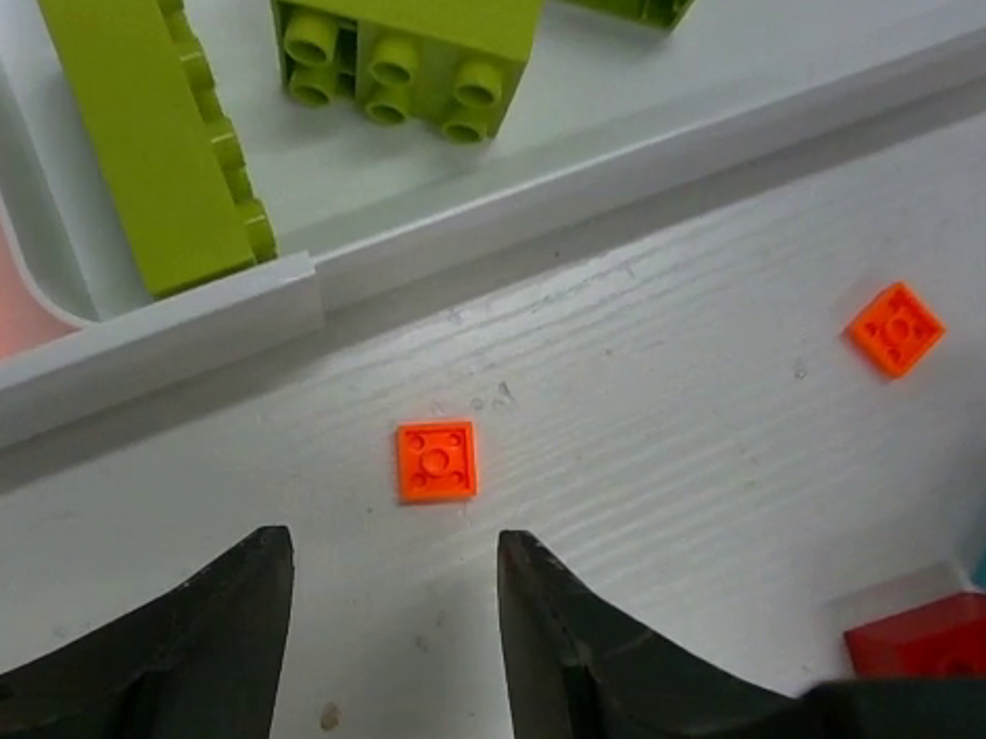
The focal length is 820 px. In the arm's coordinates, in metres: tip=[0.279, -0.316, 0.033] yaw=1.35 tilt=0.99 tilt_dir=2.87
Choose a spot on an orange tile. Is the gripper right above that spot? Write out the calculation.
Orange tile: at (435, 451)
Where the gripper would land: (400, 545)
Error right in the image ≈ 0.007 m
Error up in the image ≈ 0.020 m
Image right, in the arm's axes = (cos(yaw), sin(yaw)) = (cos(1.35), sin(1.35)) = (0.219, 0.976)
Image up, in the arm's axes = (-sin(yaw), cos(yaw)) = (-0.976, 0.219)
Move = error right × image right + error up × image up = 0.007 × (0.219, 0.976) + 0.020 × (-0.976, 0.219) = (-0.018, 0.011) m
New position = tip + move = (0.279, -0.316) + (-0.018, 0.011) = (0.261, -0.305) m
Distance to move = √((-0.018)² + 0.011²) = 0.021 m
Lined up (within 0.02 m)? 0.021 ≥ 0.02, so no
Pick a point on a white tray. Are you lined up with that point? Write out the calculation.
White tray: at (805, 40)
Where the gripper would land: (400, 545)
Error right in the image ≈ 0.093 m
Error up in the image ≈ 0.115 m
Image right, in the arm's axes = (cos(yaw), sin(yaw)) = (cos(1.35), sin(1.35)) = (0.219, 0.976)
Image up, in the arm's axes = (-sin(yaw), cos(yaw)) = (-0.976, 0.219)
Move = error right × image right + error up × image up = 0.093 × (0.219, 0.976) + 0.115 × (-0.976, 0.219) = (-0.092, 0.116) m
New position = tip + move = (0.279, -0.316) + (-0.092, 0.116) = (0.187, -0.200) m
Distance to move = √((-0.092)² + 0.116²) = 0.148 m
Lined up (within 0.02 m)? 0.148 ≥ 0.02, so no
